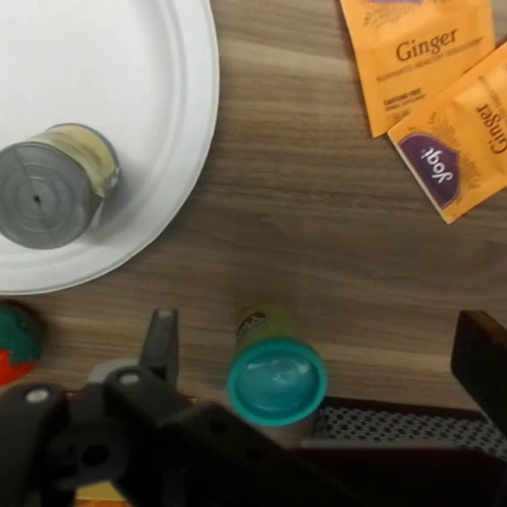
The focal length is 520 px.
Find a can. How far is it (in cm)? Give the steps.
Position in the image: (51, 178)
Edge pixels: (31, 137), (75, 239)
Span in pixels = √((75 − 31)² + (239 − 137)²) = 111 px
Actual span ≈ 4.4 cm
Depth = focal length × actual span ÷ span in pixels = 520 × 4.4 ÷ 111 = 20.6 cm
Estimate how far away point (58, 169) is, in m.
0.205
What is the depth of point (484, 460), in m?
0.093
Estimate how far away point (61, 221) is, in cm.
21.3
